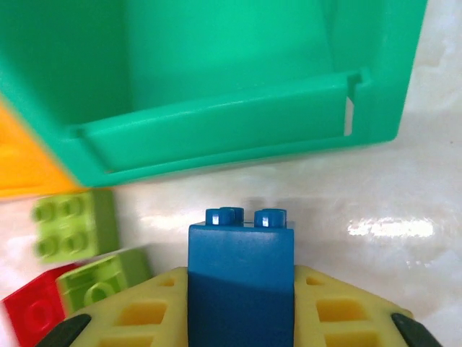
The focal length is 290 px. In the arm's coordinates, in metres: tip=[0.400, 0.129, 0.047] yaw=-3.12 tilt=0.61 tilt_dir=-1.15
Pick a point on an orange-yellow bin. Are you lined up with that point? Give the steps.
Orange-yellow bin: at (18, 170)
Where the gripper would land, going straight down: (233, 284)
Offset right in the picture ≈ -0.090 m
Offset up in the picture ≈ 0.041 m
Picture right, in the arm's axes = (cos(yaw), sin(yaw)) = (cos(-3.12), sin(-3.12)) = (-1.000, -0.022)
Picture up, in the arm's axes = (-sin(yaw), cos(yaw)) = (0.022, -1.000)
Move = offset right × picture right + offset up × picture up = -0.090 × (-1.000, -0.022) + 0.041 × (0.022, -1.000) = (0.091, -0.039) m
New position = tip + move = (0.400, 0.129) + (0.091, -0.039) = (0.491, 0.090) m
Length of the move = √(0.091² + (-0.039)²) = 0.099 m
Lined up (within 0.02 m)? 0.099 ≥ 0.02, so no
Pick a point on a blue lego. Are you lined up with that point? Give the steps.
Blue lego: at (240, 253)
Where the gripper would land, going straight down: (233, 284)
Offset right in the picture ≈ 0.005 m
Offset up in the picture ≈ 0.013 m
Picture right, in the arm's axes = (cos(yaw), sin(yaw)) = (cos(-3.12), sin(-3.12)) = (-1.000, -0.022)
Picture up, in the arm's axes = (-sin(yaw), cos(yaw)) = (0.022, -1.000)
Move = offset right × picture right + offset up × picture up = 0.005 × (-1.000, -0.022) + 0.013 × (0.022, -1.000) = (-0.005, -0.013) m
New position = tip + move = (0.400, 0.129) + (-0.005, -0.013) = (0.395, 0.116) m
Length of the move = √((-0.005)² + (-0.013)²) = 0.014 m
Lined up (within 0.02 m)? 0.014 < 0.02, so yes
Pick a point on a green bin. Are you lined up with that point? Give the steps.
Green bin: at (216, 137)
Where the gripper would land, going straight down: (233, 284)
Offset right in the picture ≈ -0.006 m
Offset up in the picture ≈ 0.049 m
Picture right, in the arm's axes = (cos(yaw), sin(yaw)) = (cos(-3.12), sin(-3.12)) = (-1.000, -0.022)
Picture up, in the arm's axes = (-sin(yaw), cos(yaw)) = (0.022, -1.000)
Move = offset right × picture right + offset up × picture up = -0.006 × (-1.000, -0.022) + 0.049 × (0.022, -1.000) = (0.007, -0.049) m
New position = tip + move = (0.400, 0.129) + (0.007, -0.049) = (0.407, 0.080) m
Length of the move = √(0.007² + (-0.049)²) = 0.049 m
Lined up (within 0.02 m)? 0.049 ≥ 0.02, so no
